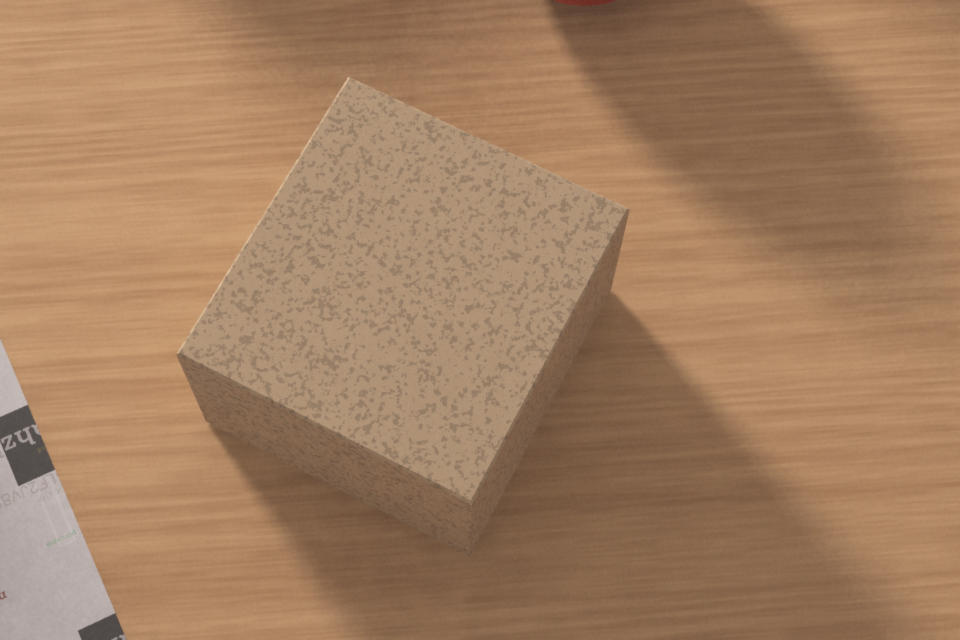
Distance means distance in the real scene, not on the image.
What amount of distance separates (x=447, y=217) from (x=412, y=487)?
3.33 inches

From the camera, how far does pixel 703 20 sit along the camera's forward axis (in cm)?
63.4

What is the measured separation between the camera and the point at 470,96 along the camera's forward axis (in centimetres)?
62.1

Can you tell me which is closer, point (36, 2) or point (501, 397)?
point (501, 397)

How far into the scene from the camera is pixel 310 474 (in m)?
0.57

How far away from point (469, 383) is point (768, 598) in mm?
130

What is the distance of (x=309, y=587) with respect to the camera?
0.56 m

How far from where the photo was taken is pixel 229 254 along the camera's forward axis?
0.60 meters

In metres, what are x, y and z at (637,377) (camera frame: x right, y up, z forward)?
(0.054, -0.020, 0.583)

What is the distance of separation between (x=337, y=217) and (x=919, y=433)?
0.695ft

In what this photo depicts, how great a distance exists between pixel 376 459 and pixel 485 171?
0.10m

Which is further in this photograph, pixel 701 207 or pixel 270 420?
pixel 701 207

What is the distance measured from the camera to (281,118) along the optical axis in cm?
61.6

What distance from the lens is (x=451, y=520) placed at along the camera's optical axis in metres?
0.53

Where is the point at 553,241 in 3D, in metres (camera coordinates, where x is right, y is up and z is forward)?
(0.023, 0.024, 0.526)

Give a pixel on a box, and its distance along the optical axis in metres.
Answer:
(405, 313), 0.517 metres

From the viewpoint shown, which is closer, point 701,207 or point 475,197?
point 475,197

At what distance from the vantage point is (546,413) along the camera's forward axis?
57.7 centimetres
